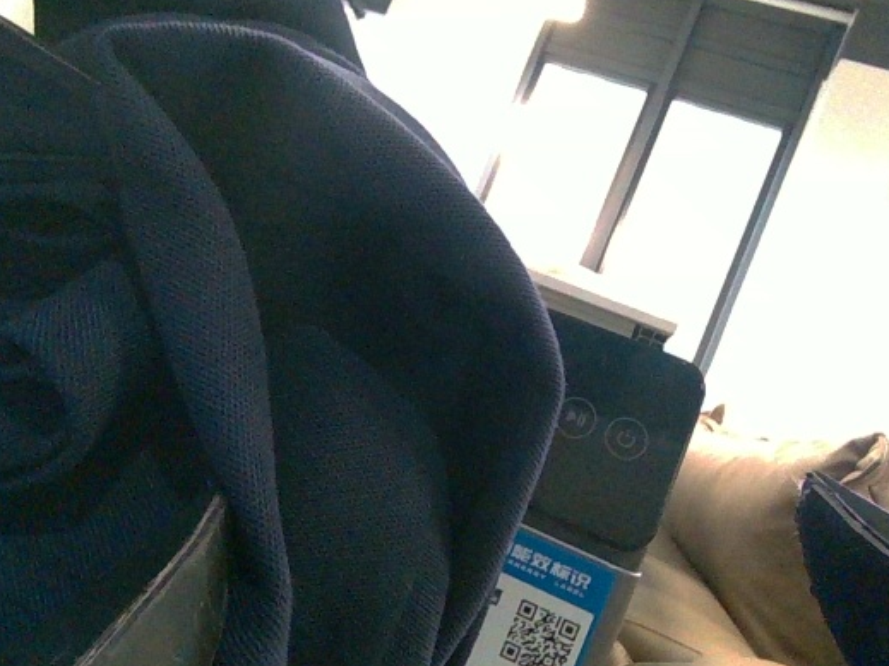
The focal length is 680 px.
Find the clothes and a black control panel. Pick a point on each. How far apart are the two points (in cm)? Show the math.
Clothes: at (238, 353), depth ≈ 9.3 cm
Black control panel: at (626, 440), depth ≈ 28.4 cm
Difference in the image plane ≈ 11.0 cm
Depth difference = 28.4 - 9.3 = 19.1 cm
Straight-line distance = √(difference in the image plane² + depth difference²) = √(11.0² + 19.1²) = 22.0 cm
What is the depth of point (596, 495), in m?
0.280
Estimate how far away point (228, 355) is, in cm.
9.2
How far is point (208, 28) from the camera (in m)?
0.107
